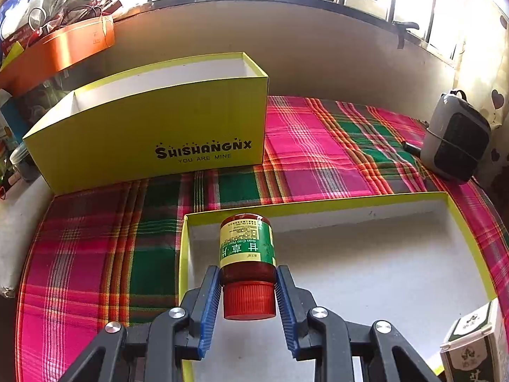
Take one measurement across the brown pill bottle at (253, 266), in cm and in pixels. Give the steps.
Real size ≈ 2.9 cm
Endpoints: (220, 266), (275, 266)
Size in pixels = 275 - 220 = 55 px
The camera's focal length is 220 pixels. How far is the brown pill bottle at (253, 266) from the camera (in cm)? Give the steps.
Depth = focal length × real size / size in pixels = 220 × 2.9 / 55 = 11.6 cm
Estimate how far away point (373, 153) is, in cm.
25.6
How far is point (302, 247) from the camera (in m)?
0.163
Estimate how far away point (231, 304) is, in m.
0.100
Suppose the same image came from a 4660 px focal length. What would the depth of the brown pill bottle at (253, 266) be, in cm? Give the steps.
Depth = focal length × real size / size in pixels = 4660 × 2.9 / 55 = 245.7 cm
